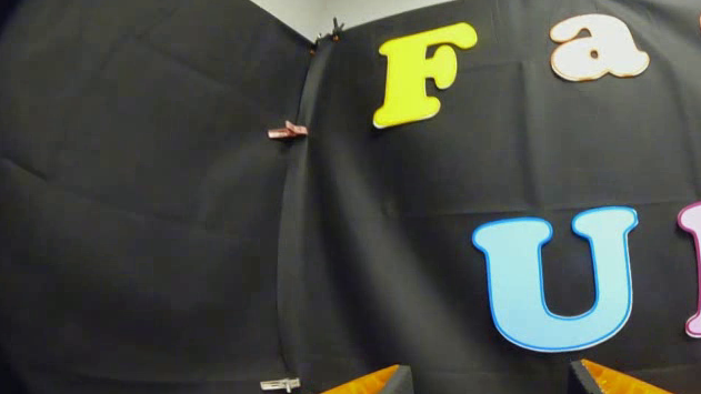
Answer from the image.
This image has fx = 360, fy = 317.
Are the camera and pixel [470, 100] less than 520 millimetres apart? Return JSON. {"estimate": false}
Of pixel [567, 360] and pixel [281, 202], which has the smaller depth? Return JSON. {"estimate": "pixel [567, 360]"}
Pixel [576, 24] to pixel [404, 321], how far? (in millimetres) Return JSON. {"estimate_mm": 912}
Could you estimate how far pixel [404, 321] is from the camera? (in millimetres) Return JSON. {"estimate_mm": 728}
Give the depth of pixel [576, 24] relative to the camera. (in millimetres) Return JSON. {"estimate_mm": 655}
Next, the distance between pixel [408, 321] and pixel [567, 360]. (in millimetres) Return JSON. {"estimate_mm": 345}
